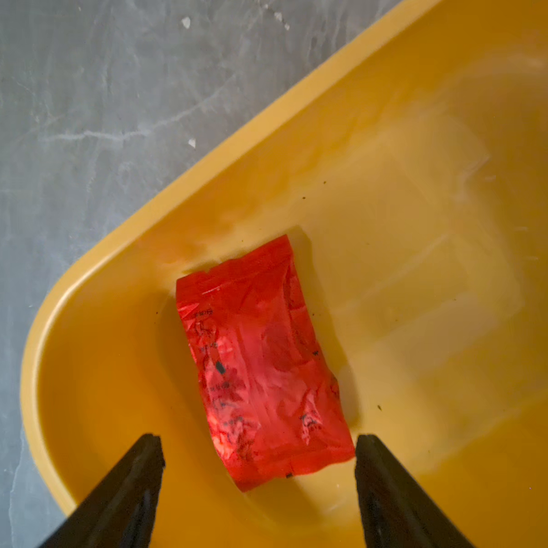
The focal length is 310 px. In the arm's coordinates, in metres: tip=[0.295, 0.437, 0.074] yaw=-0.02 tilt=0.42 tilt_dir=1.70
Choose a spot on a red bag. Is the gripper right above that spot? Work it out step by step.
Red bag: at (266, 381)
Spot straight below the gripper: (259, 407)
Error right in the image: about 0.003 m
Error up in the image: about 0.010 m
Image right, in the arm's axes = (cos(yaw), sin(yaw)) = (cos(-0.02), sin(-0.02)) = (1.000, -0.020)
Image up, in the arm's axes = (-sin(yaw), cos(yaw)) = (0.020, 1.000)
Move = error right * image right + error up * image up = 0.003 * (1.000, -0.020) + 0.010 * (0.020, 1.000) = (0.003, 0.010) m
New position = tip + move = (0.295, 0.437) + (0.003, 0.010) = (0.298, 0.447) m
Distance to move = sqrt(0.003^2 + 0.010^2) = 0.010 m
Lined up (within 0.02 m)? 0.010 < 0.02, so yes
